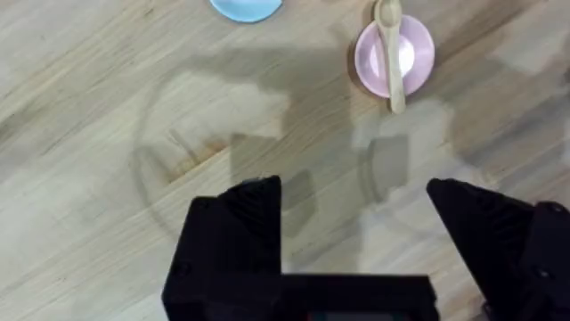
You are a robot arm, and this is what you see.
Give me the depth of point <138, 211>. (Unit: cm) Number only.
33.8
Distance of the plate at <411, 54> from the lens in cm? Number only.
32.2
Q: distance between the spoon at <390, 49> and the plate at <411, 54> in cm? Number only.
2.7
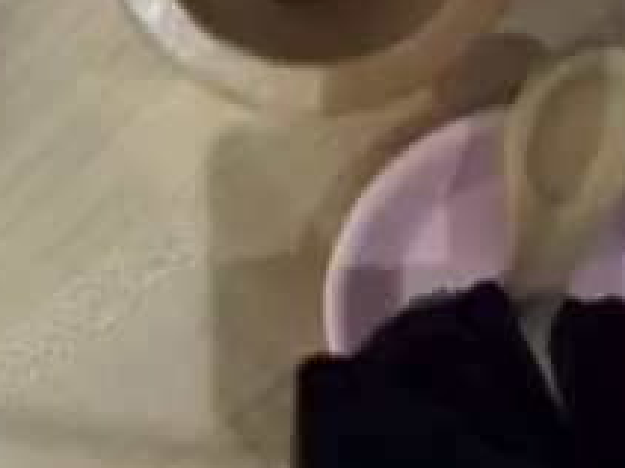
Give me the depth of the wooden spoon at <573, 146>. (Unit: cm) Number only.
20.8
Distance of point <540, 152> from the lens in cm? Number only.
20.8
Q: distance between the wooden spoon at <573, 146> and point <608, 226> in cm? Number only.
1.8
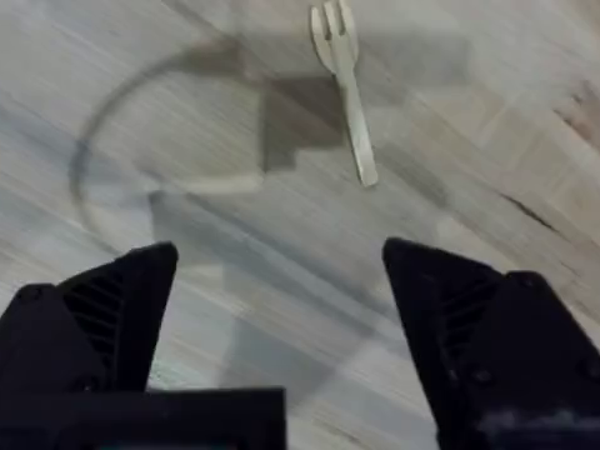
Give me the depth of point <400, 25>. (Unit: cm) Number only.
26.8
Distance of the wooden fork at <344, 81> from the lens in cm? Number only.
26.9
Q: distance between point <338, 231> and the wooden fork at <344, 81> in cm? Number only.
9.8
